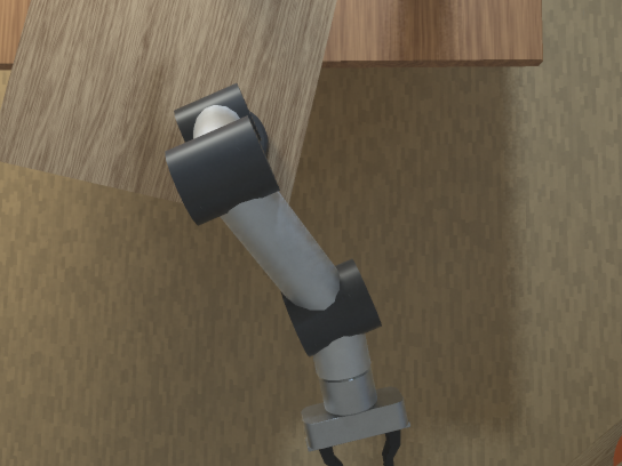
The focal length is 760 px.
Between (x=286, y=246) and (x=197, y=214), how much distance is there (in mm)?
97

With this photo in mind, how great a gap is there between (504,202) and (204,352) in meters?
0.753

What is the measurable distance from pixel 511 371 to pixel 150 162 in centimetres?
99.1

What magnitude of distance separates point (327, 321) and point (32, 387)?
3.842 feet

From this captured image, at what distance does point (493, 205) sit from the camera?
171.1 centimetres

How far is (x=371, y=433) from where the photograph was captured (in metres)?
0.824

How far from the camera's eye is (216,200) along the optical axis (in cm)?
68.3

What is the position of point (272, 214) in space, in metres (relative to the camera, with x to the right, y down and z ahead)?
(-0.036, -0.018, 0.717)

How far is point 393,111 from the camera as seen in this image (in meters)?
1.735

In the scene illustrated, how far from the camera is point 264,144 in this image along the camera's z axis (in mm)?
1029

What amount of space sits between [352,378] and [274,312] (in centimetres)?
91.4

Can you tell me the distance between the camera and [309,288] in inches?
30.00

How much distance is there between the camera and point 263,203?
0.709m

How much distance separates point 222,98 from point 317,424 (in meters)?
0.389

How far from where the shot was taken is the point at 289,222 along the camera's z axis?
0.733m

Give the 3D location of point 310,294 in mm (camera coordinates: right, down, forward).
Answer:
(-1, 61, 766)

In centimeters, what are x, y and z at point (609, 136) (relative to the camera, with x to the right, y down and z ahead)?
(66.6, -21.6, 171.4)

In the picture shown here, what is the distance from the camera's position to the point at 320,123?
1.739 metres
